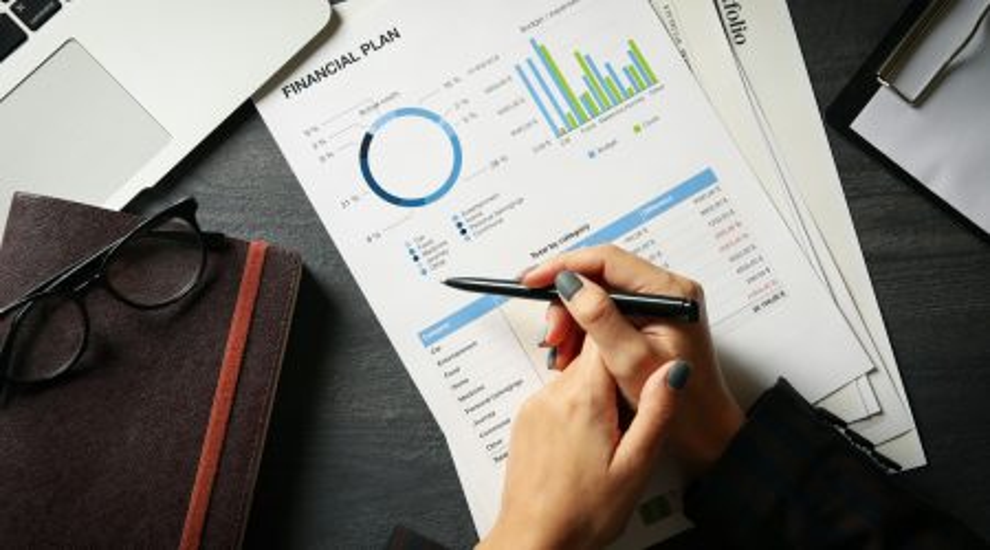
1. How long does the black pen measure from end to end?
13.7 cm
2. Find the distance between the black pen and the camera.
60.0 cm
